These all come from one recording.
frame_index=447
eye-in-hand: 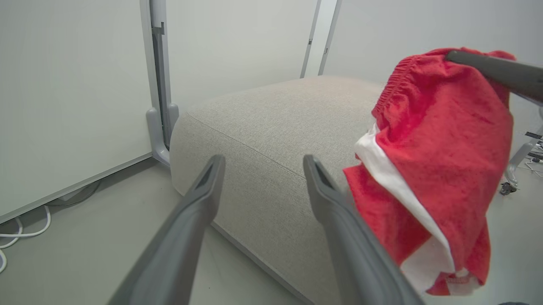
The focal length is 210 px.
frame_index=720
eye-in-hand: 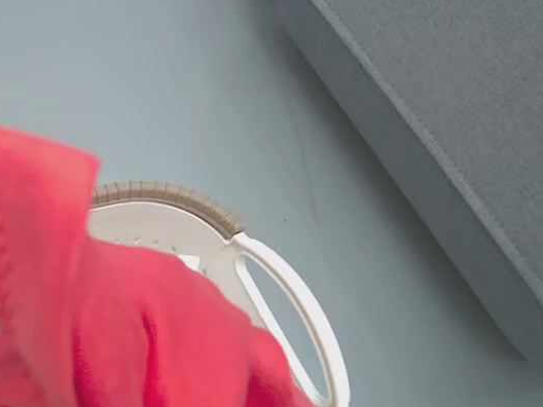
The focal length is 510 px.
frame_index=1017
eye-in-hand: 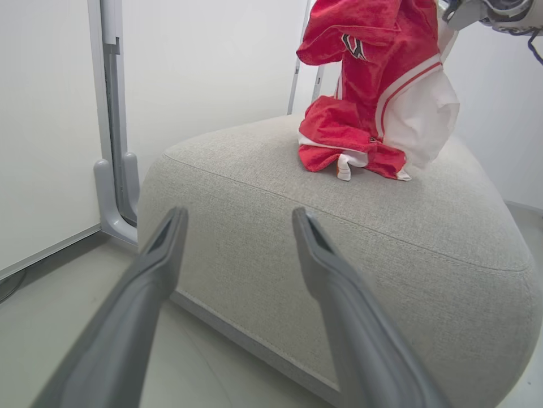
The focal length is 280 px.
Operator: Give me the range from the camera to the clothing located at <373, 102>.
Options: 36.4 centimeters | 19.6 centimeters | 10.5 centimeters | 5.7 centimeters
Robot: 36.4 centimeters
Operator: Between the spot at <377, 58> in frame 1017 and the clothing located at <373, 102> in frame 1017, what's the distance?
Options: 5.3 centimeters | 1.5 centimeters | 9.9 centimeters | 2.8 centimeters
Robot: 5.3 centimeters
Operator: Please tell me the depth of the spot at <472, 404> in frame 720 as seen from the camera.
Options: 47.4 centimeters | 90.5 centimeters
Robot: 47.4 centimeters
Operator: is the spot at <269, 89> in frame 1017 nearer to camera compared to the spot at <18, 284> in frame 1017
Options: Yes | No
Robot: No
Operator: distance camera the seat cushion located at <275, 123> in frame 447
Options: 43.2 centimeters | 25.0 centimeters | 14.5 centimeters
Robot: 43.2 centimeters
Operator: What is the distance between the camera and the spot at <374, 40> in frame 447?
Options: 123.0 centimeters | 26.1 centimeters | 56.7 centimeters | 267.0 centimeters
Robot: 123.0 centimeters
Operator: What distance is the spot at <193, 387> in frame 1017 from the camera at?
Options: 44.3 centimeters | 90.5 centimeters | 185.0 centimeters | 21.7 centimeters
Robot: 44.3 centimeters
